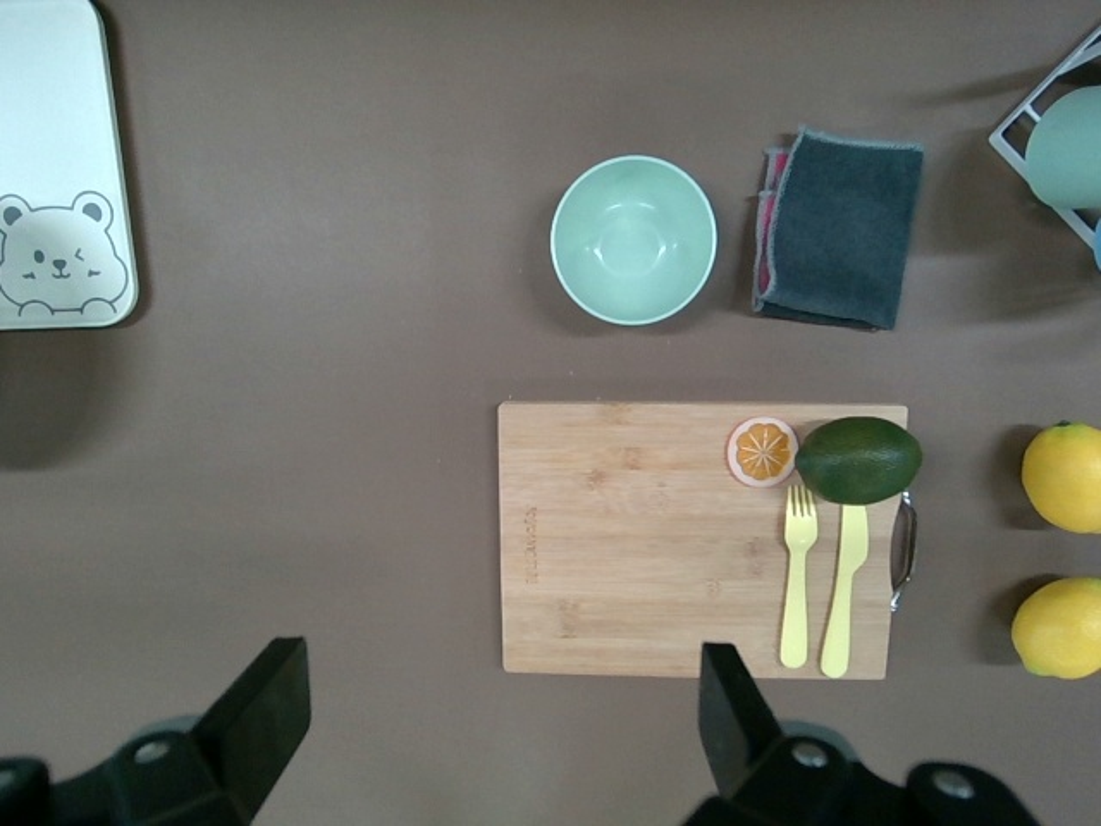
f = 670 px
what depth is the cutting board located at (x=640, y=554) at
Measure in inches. ~22.2 in.
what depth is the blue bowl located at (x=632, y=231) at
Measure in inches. ~20.7 in.
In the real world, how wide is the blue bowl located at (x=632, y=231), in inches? ~4.8 in.
